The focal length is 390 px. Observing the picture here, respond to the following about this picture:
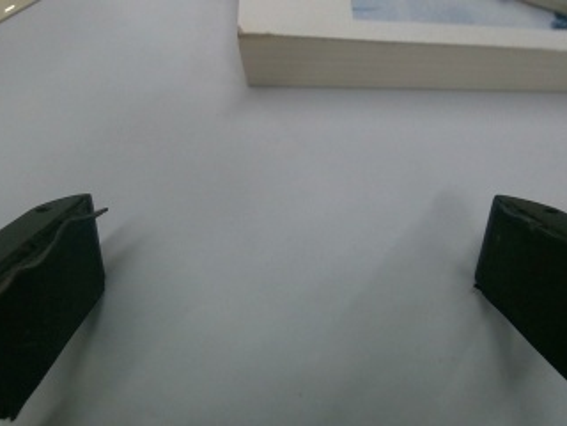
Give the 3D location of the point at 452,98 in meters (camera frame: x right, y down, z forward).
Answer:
(0.052, -0.035, 0.121)

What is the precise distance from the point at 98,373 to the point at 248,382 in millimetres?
34

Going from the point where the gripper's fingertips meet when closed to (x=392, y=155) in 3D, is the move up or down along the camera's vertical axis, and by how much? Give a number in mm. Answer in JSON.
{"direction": "up", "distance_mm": 18}

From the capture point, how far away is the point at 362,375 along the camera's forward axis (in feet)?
0.292

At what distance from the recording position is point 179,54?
0.122m

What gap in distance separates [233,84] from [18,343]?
0.089 metres

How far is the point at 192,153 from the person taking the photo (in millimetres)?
108

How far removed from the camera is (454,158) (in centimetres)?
11.3

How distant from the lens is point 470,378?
90 mm

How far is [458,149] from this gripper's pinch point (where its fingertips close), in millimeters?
51

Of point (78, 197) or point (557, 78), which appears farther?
point (557, 78)

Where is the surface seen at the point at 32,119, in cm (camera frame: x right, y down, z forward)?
(-7.4, -2.8, 11.0)

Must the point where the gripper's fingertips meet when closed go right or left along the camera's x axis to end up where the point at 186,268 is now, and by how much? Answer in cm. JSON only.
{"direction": "left", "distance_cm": 2.9}

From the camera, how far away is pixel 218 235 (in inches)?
3.92

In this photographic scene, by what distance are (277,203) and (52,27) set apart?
0.098 metres

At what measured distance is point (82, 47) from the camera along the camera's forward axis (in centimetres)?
12.1

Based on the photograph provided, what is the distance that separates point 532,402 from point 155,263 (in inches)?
3.71

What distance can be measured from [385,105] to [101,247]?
0.091m

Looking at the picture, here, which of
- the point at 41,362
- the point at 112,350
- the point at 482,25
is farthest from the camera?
the point at 482,25

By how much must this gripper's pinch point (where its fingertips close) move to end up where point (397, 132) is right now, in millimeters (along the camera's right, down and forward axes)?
(29, -26, 3)

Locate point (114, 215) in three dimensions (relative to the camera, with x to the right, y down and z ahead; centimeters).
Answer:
(-4.5, 0.1, 10.0)

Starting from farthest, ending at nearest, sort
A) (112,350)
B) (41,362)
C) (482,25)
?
(482,25) → (112,350) → (41,362)

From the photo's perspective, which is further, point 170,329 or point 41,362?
point 170,329

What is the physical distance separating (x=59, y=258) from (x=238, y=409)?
5.0 cm

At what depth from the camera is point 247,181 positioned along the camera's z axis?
0.106 metres

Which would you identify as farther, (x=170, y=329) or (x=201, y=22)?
(x=201, y=22)

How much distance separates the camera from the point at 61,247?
6.8 centimetres
